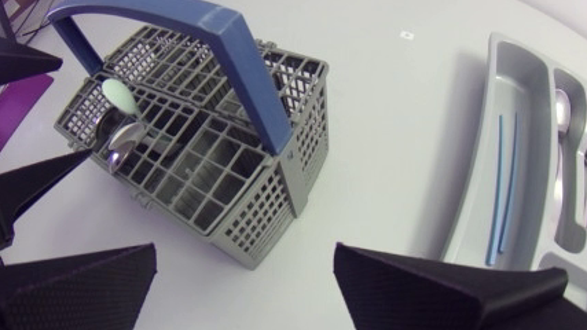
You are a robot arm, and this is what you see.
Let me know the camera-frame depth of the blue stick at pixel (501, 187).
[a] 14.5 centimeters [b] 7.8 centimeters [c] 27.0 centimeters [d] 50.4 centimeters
c

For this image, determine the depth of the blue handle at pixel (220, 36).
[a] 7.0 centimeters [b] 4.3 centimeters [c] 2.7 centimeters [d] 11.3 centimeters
d

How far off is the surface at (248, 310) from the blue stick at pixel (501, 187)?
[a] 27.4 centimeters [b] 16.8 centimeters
a

